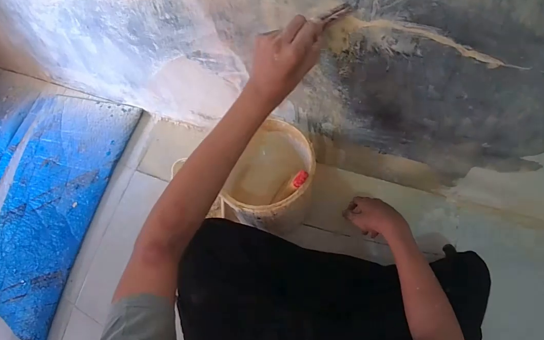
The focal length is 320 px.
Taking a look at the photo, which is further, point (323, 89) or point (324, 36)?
point (323, 89)

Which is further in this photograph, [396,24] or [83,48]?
[83,48]

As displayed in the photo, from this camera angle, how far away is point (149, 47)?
0.579 meters

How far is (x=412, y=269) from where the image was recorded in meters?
0.418

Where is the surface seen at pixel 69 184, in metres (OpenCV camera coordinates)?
(-0.561, 0.056, 0.750)

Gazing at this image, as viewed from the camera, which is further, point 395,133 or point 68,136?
point 68,136

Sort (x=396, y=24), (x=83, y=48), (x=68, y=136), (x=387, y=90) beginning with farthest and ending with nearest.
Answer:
(x=68, y=136) > (x=83, y=48) > (x=387, y=90) > (x=396, y=24)

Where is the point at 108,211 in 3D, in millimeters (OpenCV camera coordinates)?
(-414, 114, 726)

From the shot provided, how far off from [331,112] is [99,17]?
51.9 centimetres

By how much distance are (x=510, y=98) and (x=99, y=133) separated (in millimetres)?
963

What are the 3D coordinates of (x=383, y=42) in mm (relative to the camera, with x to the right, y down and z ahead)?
(152, -168, 381)

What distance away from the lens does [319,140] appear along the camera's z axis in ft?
2.168

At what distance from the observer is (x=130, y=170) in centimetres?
77.8

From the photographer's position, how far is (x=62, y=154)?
2.629 feet

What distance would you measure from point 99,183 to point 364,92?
2.218 feet

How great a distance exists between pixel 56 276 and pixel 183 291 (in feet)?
1.388

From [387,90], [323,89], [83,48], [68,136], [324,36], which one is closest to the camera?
[324,36]

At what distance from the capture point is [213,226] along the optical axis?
0.544 meters

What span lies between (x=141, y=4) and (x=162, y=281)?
1.499ft

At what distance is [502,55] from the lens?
310 mm

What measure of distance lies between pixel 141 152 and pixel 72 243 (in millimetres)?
313

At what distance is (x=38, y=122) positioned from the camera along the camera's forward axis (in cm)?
86.2

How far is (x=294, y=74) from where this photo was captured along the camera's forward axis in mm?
380
